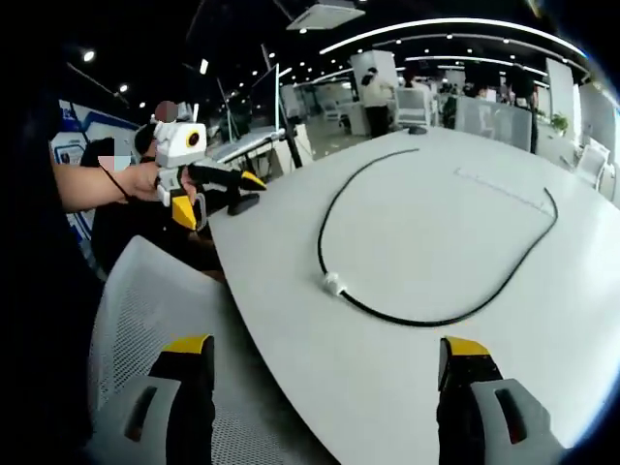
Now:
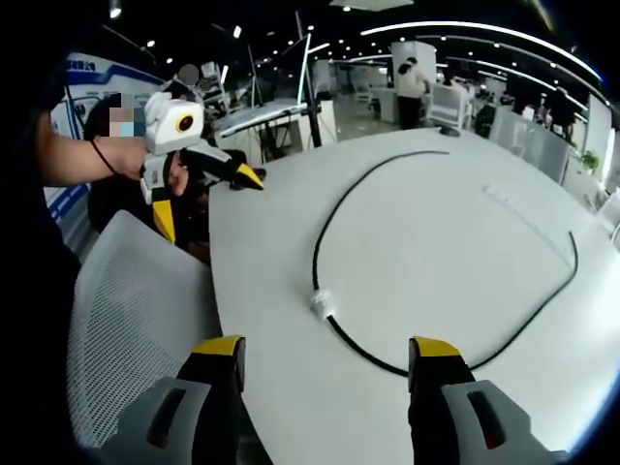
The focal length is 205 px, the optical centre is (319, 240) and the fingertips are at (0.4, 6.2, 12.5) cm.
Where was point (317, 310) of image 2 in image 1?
[330, 289]
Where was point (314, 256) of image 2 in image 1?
[318, 249]
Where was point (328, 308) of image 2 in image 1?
[340, 285]
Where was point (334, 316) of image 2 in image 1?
[346, 290]
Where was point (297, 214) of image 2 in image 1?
[296, 222]
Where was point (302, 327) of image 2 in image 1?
[318, 306]
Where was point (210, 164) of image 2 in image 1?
[216, 175]
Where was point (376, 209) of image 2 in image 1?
[364, 207]
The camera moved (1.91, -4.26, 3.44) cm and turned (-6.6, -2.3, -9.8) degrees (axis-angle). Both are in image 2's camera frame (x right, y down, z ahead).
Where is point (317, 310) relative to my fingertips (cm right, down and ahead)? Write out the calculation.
Same point in image 1: (330, 289)
Lens distortion: small
Without the rotation = (330, 289) rotated by (6.6, 2.3, 9.8) degrees = (332, 267)
Shift in y = 267 - 310 = -43 px
Pixels from centre = 267 - 240 = 27 px
Depth = (focal length * move down - pixels from centre * move ahead) / shift = (205 * (-4.26) - 27 * 3.44) / (-43) = (-873.3 - 92.88) / (-43) = -966.18 / (-43) = 22.5 cm
Right of the camera: about -0.3 cm
Down from the camera: about 8.0 cm
Offset = (right, down, depth) - fingertips = (-0.3, 8.0, 22.5) - (0.4, 6.2, 12.5) = (-0.7, 1.8, 10.0) cm
If I closed now, would that point be between the fingertips? no
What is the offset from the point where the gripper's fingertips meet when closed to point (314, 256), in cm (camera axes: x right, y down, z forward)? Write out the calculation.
Same point in image 1: (318, 249)
Lens distortion: small
Without the rotation = (318, 249) rotated by (6.6, 2.3, 9.8) degrees = (327, 226)
Shift in y = 226 - 256 = -30 px
Pixels from centre = 226 - 240 = -14 px
Depth = (focal length * move down - pixels from centre * move ahead) / shift = (205 * (-4.26) - (-14) * 3.44) / (-30) = (-873.3 - (-48.16)) / (-30) = -825.14 / (-30) = 27.5 cm
Right of the camera = (x - centre x) * depth / focal length = (314 - 319) * 27.5 / 205 = -0.7 cm
Down from the camera = (y - centre y) * depth / focal length = (256 - 240) * 27.5 / 205 = 2.1 cm
Offset = (right, down, depth) - fingertips = (-0.7, 2.1, 27.5) - (0.4, 6.2, 12.5) = (-1.1, -4.1, 15.0) cm
If I closed now, would that point be between the fingertips? no
